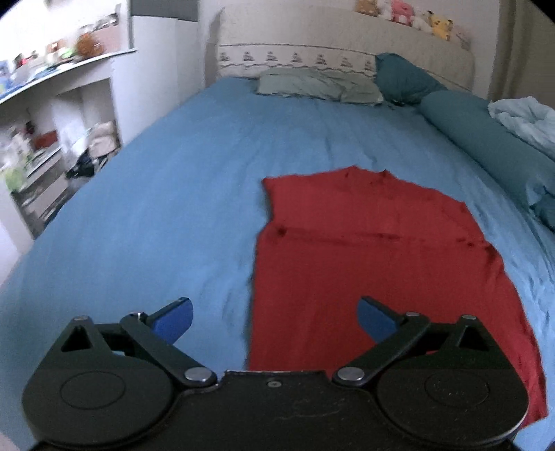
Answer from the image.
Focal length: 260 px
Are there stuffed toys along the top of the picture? Yes, there are.
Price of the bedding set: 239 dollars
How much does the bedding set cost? 239 dollars
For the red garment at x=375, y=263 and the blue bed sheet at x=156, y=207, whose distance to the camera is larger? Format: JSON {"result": "blue bed sheet"}
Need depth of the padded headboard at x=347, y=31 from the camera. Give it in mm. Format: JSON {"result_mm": 1182}
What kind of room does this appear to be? It appears to be a bedroom.
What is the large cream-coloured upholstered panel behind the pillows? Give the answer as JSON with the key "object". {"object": "headboard"}
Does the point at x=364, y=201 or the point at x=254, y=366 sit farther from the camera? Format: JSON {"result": "point at x=364, y=201"}
